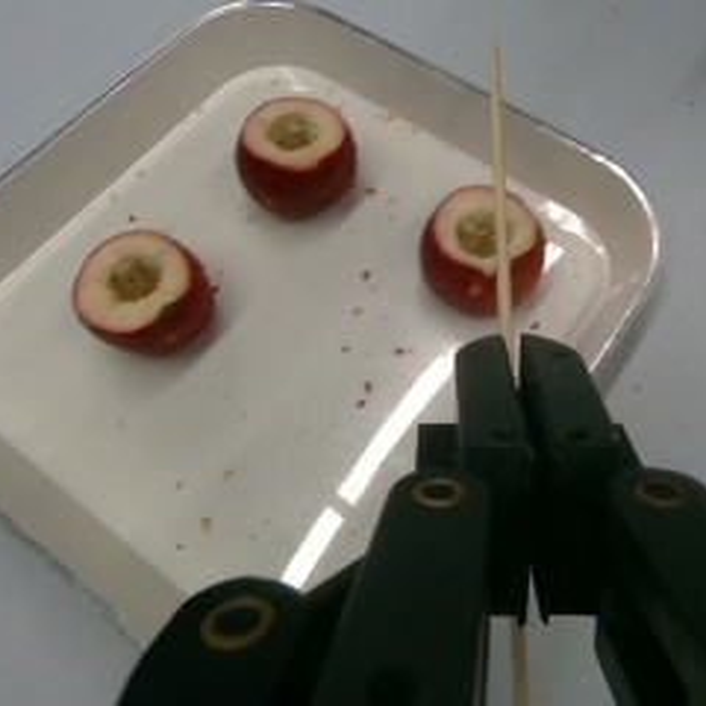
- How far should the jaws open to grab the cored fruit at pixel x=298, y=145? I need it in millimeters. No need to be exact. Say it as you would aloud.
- twenty-nine millimetres
